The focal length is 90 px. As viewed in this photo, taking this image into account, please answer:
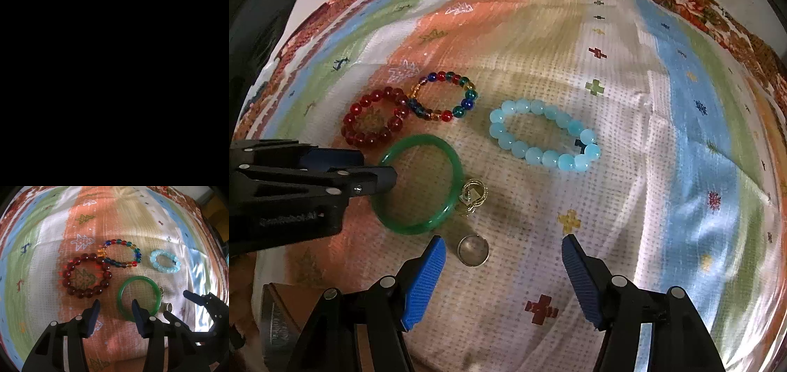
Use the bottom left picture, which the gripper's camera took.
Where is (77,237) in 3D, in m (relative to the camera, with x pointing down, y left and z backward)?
(-0.078, 0.069, -0.134)

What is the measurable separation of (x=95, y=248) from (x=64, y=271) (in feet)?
0.205

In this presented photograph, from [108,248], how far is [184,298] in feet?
0.636

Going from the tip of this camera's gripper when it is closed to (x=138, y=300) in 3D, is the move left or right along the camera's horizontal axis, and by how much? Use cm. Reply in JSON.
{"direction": "right", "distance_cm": 3.6}

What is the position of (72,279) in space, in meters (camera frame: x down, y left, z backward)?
(-0.002, 0.065, -0.120)

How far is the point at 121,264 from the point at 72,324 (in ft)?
0.355

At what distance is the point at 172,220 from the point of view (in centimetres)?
20.2

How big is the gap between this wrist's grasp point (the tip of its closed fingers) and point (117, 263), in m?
0.061

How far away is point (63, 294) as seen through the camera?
0.364 feet

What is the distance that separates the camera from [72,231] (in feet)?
0.440

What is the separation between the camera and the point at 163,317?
0.134 metres

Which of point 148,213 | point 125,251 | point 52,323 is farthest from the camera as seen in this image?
point 148,213

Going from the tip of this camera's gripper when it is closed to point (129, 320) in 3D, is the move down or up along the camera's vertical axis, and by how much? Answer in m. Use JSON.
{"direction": "down", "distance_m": 0.027}

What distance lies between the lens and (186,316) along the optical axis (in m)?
0.145

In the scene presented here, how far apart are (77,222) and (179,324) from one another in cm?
23.1

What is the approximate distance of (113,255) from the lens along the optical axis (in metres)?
0.139

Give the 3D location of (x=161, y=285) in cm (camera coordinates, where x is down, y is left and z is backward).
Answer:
(0.8, -8.5, -14.6)

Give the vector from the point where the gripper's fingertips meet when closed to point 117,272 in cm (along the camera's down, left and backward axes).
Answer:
(-4.8, -0.2, -0.5)

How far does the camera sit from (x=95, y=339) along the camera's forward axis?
0.107 m

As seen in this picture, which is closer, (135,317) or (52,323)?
(52,323)

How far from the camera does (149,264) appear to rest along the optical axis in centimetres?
14.9

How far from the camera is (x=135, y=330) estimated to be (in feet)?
0.396

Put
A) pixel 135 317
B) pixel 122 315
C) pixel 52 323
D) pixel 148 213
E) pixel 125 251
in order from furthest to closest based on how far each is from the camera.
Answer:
pixel 148 213
pixel 125 251
pixel 122 315
pixel 135 317
pixel 52 323

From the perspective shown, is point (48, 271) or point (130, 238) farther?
point (130, 238)

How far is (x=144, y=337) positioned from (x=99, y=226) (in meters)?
0.185

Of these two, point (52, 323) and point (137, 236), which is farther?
point (137, 236)

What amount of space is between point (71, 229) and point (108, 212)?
3.62 inches
